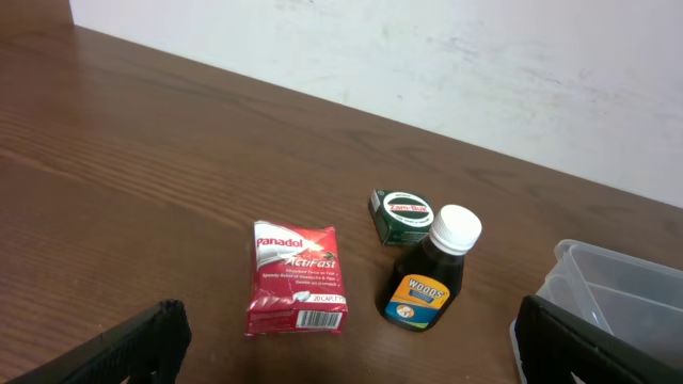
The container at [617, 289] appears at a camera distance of 26.5 cm.
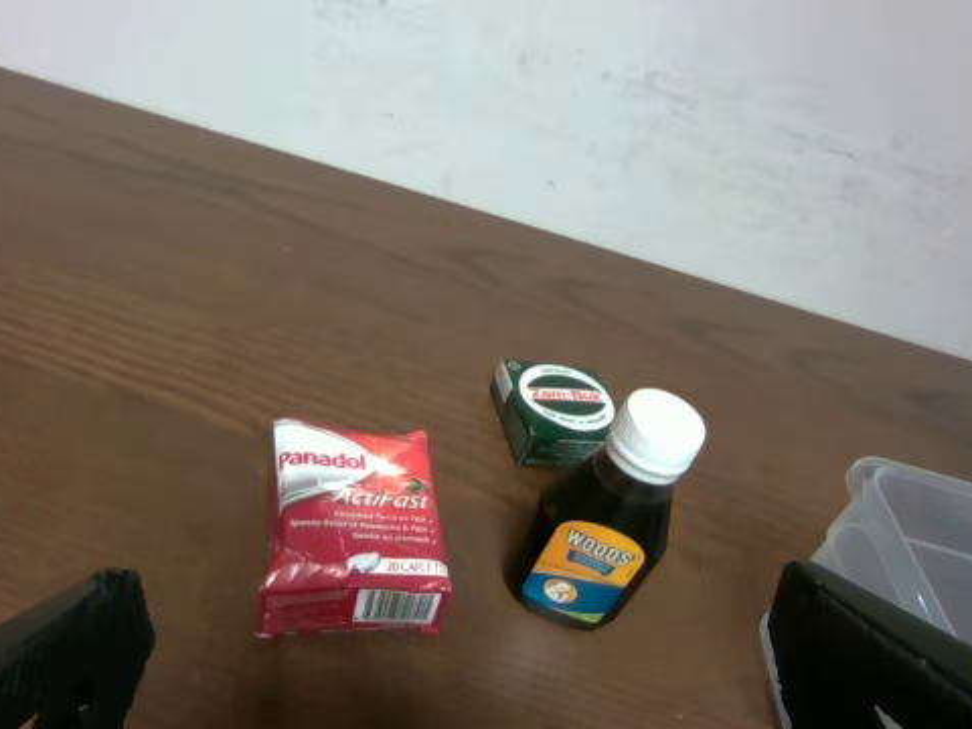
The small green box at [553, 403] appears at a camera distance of 35.9 cm.
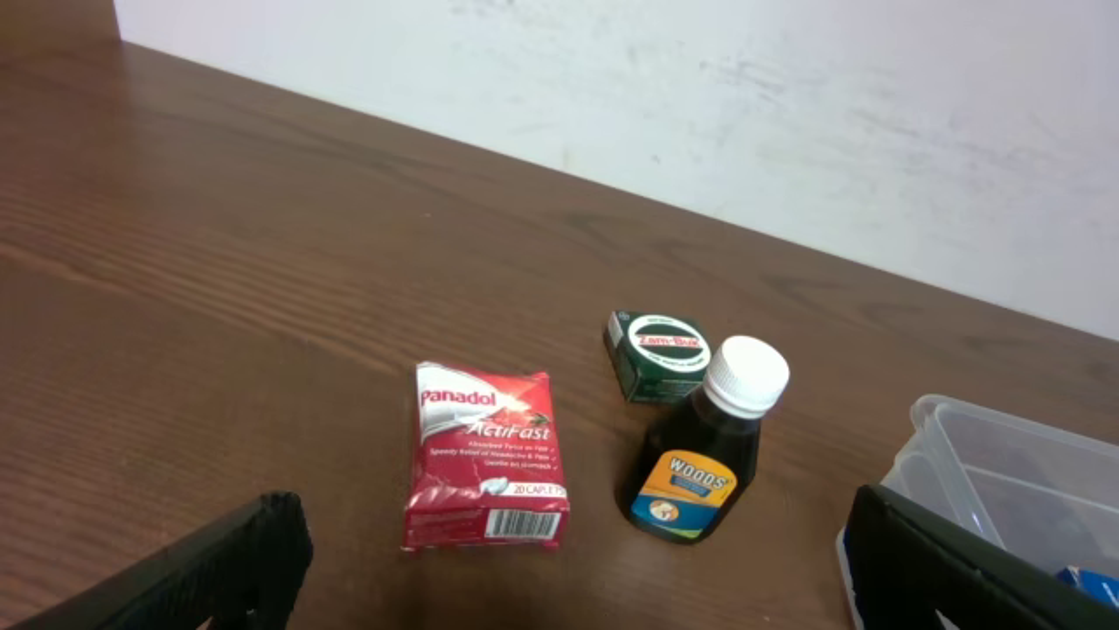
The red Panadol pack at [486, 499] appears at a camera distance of 23.8 cm.
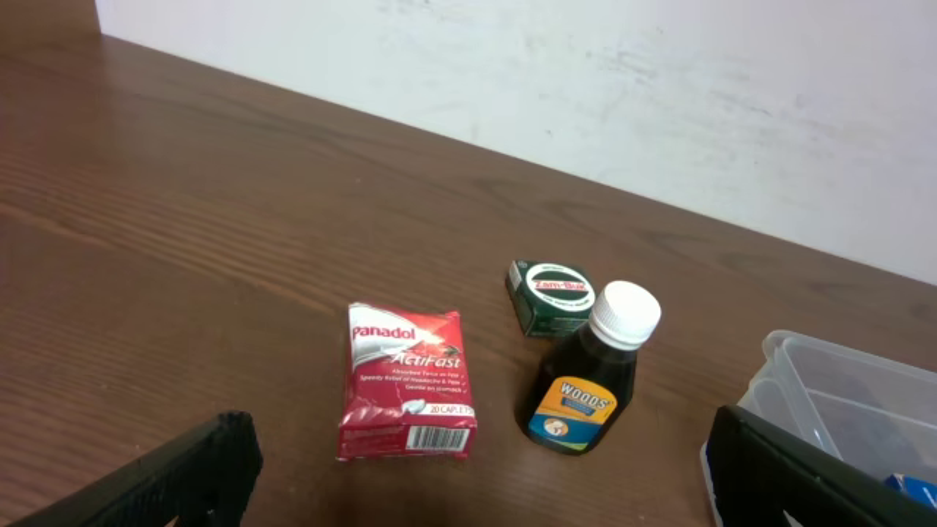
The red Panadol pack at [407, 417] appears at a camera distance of 23.8 cm.
